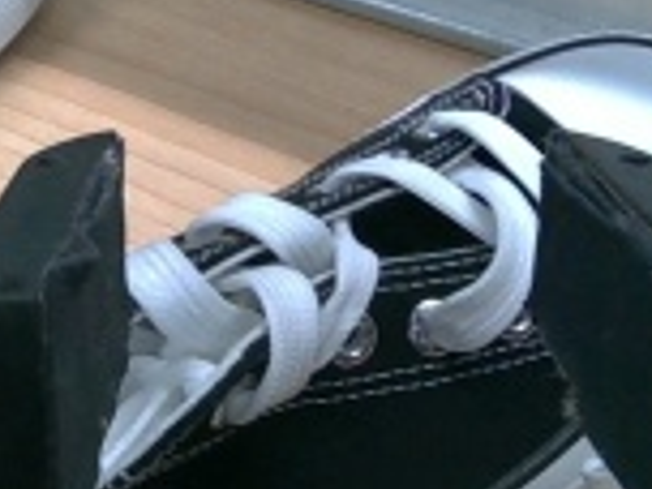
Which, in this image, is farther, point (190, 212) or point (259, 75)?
point (259, 75)

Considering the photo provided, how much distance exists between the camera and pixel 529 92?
0.691 ft

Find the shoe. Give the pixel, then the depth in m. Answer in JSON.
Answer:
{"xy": [375, 345], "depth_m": 0.166}

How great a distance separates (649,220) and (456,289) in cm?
8.4

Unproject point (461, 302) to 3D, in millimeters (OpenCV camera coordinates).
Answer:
(23, 9, 164)

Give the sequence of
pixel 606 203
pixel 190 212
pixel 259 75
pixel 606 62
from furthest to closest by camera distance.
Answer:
pixel 259 75 → pixel 190 212 → pixel 606 62 → pixel 606 203

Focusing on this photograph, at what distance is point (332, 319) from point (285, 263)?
1.2 centimetres

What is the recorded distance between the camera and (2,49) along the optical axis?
294 mm

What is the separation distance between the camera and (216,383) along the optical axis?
0.435 feet

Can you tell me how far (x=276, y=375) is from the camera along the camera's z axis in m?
0.134

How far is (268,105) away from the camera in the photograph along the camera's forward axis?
0.902ft

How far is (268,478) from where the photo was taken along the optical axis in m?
0.163

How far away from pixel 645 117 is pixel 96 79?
16.3cm

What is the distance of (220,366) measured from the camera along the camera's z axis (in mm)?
133

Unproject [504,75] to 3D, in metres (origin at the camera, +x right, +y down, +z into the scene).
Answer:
(0.041, -0.040, 0.218)

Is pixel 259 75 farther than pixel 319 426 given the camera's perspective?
Yes

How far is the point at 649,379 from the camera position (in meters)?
0.084
